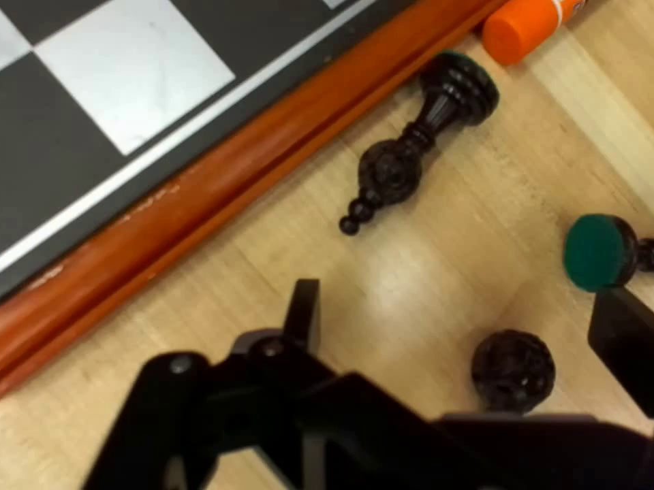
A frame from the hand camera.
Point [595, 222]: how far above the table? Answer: 1.8 centimetres
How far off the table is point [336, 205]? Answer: 0.0 centimetres
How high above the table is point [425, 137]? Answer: 1.7 centimetres
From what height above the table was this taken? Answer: 17.1 centimetres
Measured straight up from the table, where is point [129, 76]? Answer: 1.9 centimetres
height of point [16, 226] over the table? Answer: 2.0 centimetres
